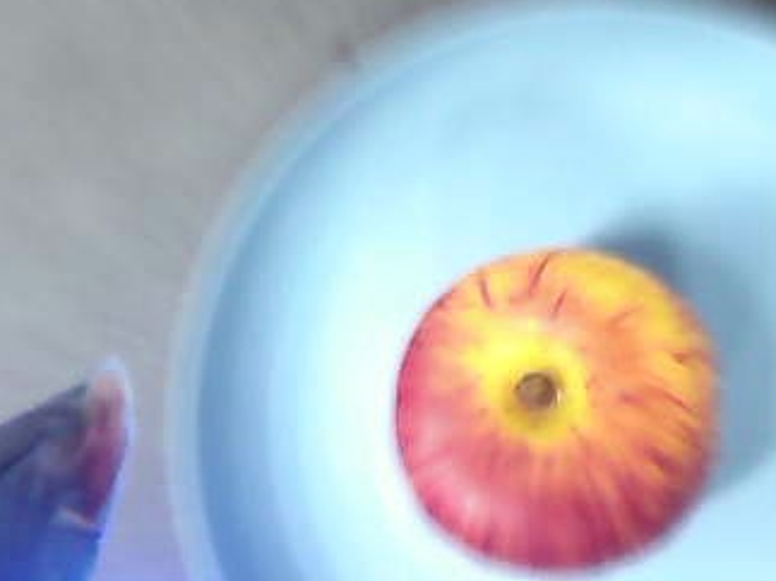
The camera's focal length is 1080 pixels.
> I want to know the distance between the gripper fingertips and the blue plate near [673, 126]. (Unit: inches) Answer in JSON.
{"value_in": 5.9}
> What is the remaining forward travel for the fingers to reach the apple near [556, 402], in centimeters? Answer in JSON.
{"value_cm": 6.3}
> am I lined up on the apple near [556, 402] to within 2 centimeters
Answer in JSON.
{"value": false}
